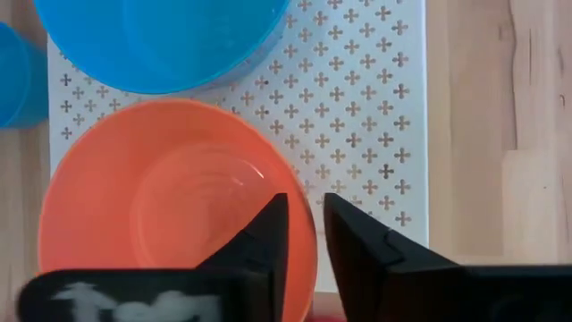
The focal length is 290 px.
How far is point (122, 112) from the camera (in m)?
0.12
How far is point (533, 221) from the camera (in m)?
0.26
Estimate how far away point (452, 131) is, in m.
0.27
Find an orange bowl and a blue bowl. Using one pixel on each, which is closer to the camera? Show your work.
Orange bowl: at (172, 173), depth ≈ 14.7 cm
Blue bowl: at (29, 103), depth ≈ 28.9 cm
Comparison: 14.7 < 28.9
Closer: orange bowl
